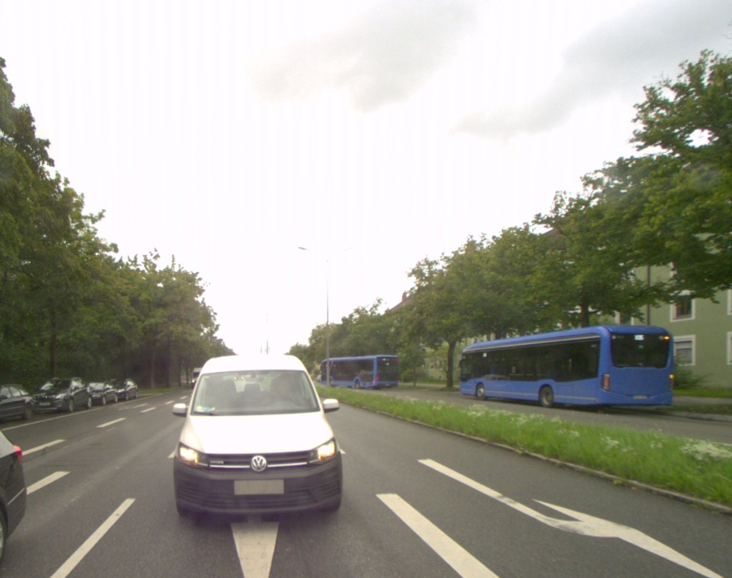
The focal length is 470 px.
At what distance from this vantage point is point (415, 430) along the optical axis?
12.7 meters

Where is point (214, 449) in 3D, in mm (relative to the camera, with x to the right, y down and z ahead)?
(-1458, 1527, 4230)

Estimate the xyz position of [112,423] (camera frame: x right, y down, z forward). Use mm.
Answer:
(-8686, 4461, 14370)

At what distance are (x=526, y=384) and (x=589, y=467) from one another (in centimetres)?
1781

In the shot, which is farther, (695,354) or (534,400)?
(695,354)

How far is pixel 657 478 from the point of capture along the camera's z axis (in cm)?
612

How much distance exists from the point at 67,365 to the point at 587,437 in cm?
3838

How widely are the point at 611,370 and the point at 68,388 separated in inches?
933

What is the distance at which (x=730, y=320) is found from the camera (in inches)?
1337

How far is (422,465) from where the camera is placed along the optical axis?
7997mm

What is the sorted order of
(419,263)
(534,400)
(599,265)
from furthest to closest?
(419,263) > (534,400) > (599,265)

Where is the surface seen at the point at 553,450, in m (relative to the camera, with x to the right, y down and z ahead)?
(2.78, 2.53, 7.92)

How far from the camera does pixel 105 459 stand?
817 cm

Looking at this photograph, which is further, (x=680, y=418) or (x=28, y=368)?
(x=28, y=368)

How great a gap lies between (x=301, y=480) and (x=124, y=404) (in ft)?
82.9

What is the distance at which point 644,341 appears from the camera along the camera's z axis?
65.8 feet

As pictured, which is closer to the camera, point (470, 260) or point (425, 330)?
point (470, 260)

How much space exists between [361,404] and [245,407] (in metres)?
12.9

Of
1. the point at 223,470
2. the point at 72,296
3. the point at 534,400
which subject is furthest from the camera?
the point at 534,400

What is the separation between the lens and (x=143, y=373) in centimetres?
5645

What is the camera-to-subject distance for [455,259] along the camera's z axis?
3428cm

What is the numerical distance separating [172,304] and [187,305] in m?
2.60

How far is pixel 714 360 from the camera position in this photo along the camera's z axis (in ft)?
113
